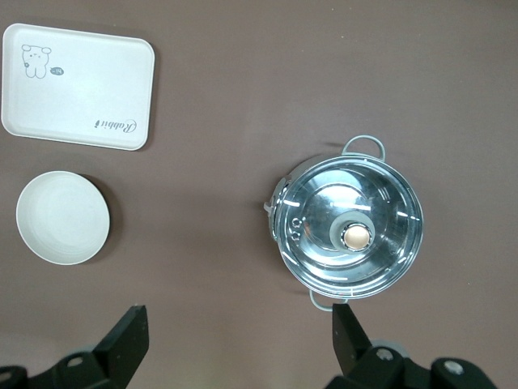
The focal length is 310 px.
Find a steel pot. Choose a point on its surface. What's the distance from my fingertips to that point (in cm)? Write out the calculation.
Where the fingertips would meet: pixel (240, 310), depth ≈ 16.4 cm
Steel pot: pixel (346, 214), depth ≈ 48.0 cm
Ahead = object depth - fingertip depth = 48.0 - 16.4 = 31.6 cm
Right of the fingertips ≈ 14.1 cm
Down from the fingertips ≈ -3.1 cm
Distance = sqrt(ahead^2 + right^2 + down^2) = sqrt(31.6^2 + 14.1^2 + (-3.1)^2) = 34.7 cm
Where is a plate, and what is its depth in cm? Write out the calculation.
Position in the image: (61, 211)
Opposite edges: (63, 171), (63, 264)
Span in pixels = 264 - 171 = 93 px
Actual span ≈ 19.8 cm
Depth = focal length * actual span / span in pixels = 310 * 19.8 / 93 = 66.0 cm
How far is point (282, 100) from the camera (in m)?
0.623
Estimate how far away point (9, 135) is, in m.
0.657
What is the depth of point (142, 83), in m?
0.629
